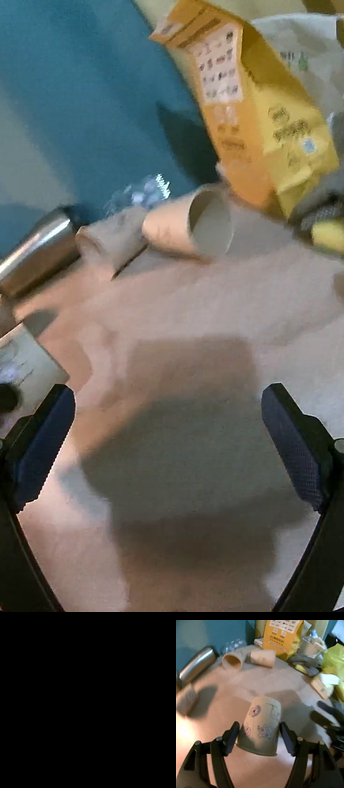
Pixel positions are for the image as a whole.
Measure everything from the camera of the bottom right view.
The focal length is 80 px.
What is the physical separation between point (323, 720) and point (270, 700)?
0.10 metres

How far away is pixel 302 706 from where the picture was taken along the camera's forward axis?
22.3cm

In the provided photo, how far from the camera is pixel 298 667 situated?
0.899 feet

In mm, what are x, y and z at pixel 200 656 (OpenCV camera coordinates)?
(-210, -168, 185)

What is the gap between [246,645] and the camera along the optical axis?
0.34 m

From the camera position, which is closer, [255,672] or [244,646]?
[255,672]

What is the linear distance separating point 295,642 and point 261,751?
0.38 m

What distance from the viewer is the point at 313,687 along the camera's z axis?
263 mm

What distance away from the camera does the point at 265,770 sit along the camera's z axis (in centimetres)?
14.2

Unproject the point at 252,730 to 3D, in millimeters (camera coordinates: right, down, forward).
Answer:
(-8, 31, 88)

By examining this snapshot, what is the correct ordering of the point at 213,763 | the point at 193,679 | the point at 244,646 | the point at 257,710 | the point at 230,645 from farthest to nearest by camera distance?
1. the point at 244,646
2. the point at 230,645
3. the point at 193,679
4. the point at 257,710
5. the point at 213,763

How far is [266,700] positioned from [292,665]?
278mm

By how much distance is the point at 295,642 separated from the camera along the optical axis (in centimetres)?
23.6

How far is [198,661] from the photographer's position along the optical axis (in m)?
0.18

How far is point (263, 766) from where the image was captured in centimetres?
14.7

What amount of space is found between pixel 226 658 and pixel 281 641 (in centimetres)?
22.3

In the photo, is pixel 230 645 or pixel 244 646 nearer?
pixel 230 645
